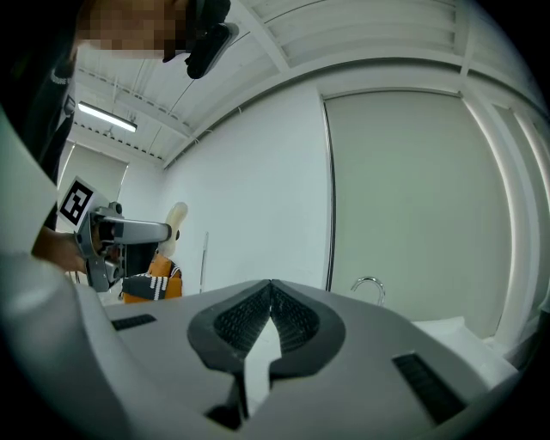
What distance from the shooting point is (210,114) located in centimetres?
157.7

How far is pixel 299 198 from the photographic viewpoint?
2.460 feet

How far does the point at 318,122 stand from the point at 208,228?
1287mm

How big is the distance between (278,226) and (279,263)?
21.7cm

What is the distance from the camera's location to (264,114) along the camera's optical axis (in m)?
1.139

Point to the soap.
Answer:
(176, 226)

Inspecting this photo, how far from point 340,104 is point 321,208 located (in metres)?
1.073

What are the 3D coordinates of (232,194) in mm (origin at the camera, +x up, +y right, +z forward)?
(196, -358, 1073)

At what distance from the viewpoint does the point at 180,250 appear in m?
1.418

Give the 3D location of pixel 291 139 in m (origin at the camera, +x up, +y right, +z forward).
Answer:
(0.578, 0.128, 0.877)

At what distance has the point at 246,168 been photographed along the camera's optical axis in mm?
1059

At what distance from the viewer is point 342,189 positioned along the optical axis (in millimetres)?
789

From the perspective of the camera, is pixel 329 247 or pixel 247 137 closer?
pixel 329 247

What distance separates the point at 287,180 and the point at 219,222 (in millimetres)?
683

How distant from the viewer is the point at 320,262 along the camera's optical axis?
2.017 ft

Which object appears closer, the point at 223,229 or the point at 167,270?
the point at 223,229

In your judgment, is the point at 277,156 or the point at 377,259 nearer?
the point at 377,259

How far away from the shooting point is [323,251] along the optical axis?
0.619 m
